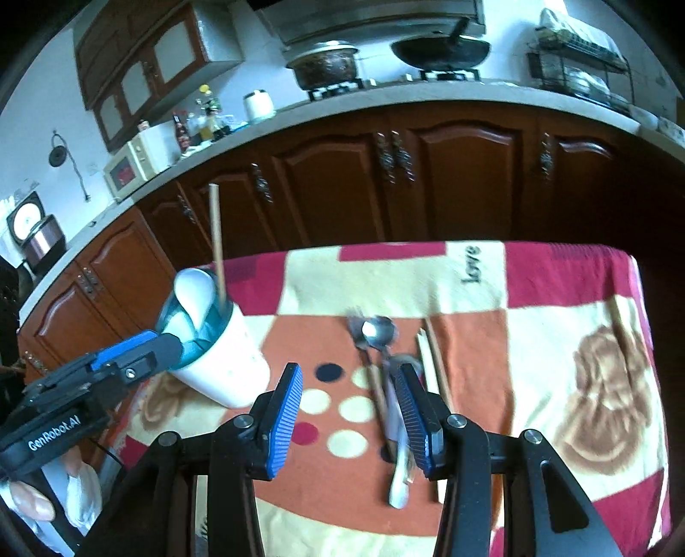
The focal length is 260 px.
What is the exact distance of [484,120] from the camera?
1.512 feet

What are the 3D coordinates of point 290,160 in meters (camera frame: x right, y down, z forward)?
(-0.159, -0.421, 0.682)

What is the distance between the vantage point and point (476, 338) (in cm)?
29.1

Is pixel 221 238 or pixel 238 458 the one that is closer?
pixel 238 458

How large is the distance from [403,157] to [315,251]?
0.404 meters

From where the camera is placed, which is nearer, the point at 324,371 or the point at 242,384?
the point at 242,384

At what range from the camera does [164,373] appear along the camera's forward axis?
1.272 feet

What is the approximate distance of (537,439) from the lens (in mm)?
61

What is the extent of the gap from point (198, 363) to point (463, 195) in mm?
715

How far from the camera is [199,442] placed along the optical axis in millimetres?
69

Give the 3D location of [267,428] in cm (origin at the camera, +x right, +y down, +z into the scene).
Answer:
(-2.5, 4.0, 7.5)

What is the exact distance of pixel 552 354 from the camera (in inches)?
9.47

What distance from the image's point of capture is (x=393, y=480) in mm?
198

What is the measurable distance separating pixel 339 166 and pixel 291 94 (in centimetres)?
71.1

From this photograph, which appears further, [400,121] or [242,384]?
[400,121]

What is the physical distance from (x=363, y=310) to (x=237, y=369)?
18.7 centimetres

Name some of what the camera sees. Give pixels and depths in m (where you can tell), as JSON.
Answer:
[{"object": "grey countertop", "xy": [428, 91], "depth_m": 0.442}, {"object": "black wok", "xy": [441, 52]}, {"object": "lidded pot", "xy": [325, 64]}, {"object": "dish rack", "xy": [578, 64]}, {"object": "cream microwave", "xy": [132, 165]}]

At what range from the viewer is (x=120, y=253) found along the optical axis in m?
0.882
